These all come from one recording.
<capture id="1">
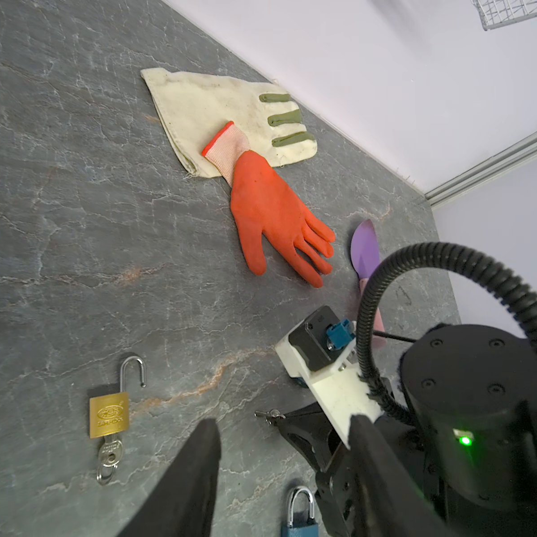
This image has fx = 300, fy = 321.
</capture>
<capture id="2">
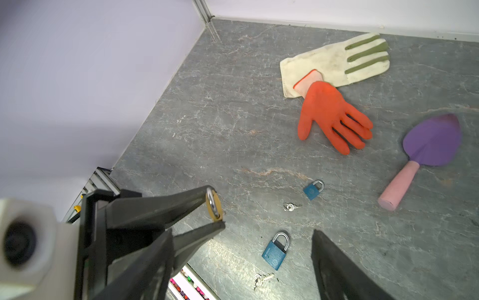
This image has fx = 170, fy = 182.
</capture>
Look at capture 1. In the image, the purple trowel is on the right.
